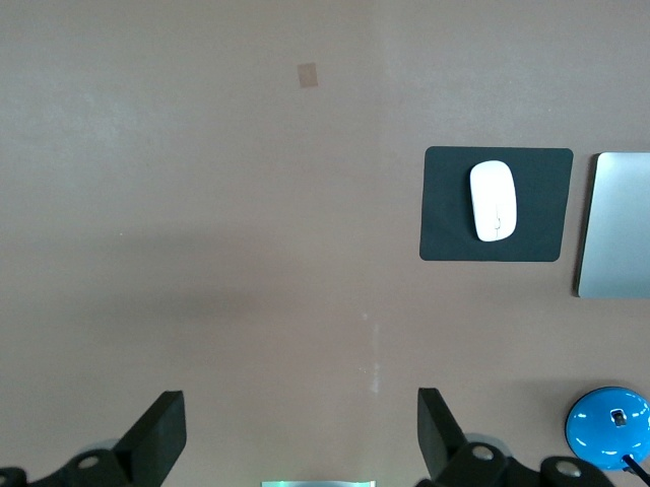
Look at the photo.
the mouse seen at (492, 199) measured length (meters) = 0.109
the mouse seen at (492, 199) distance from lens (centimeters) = 53.3
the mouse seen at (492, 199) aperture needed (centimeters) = 5.8
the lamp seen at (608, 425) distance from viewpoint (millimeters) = 600
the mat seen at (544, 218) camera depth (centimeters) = 55.8
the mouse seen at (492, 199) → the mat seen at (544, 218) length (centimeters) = 9.3
